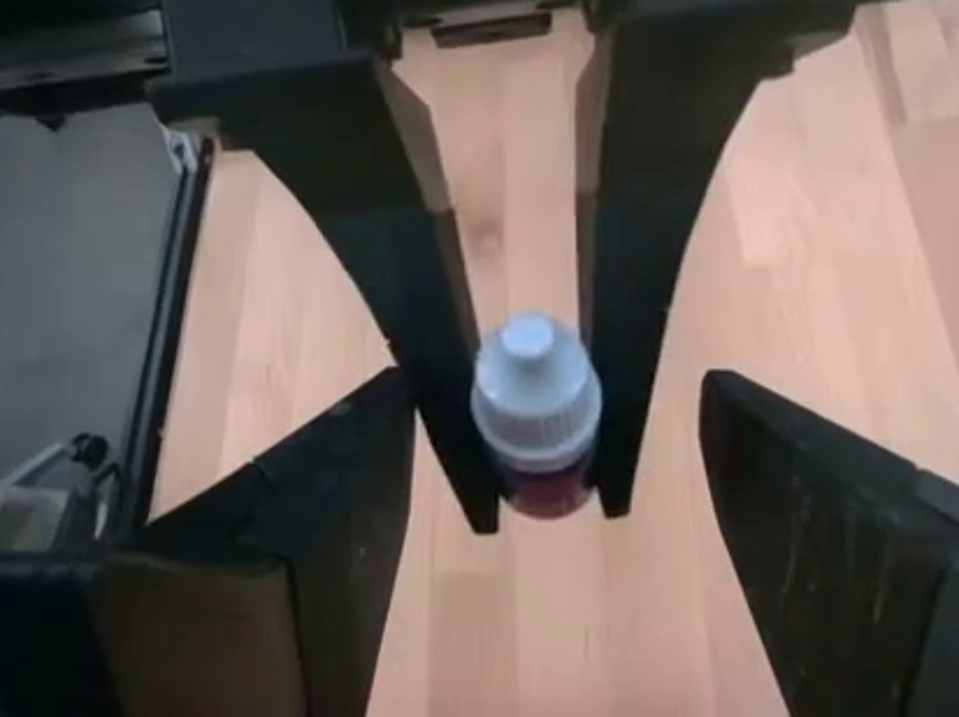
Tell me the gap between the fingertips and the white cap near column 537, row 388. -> 1.3 centimeters
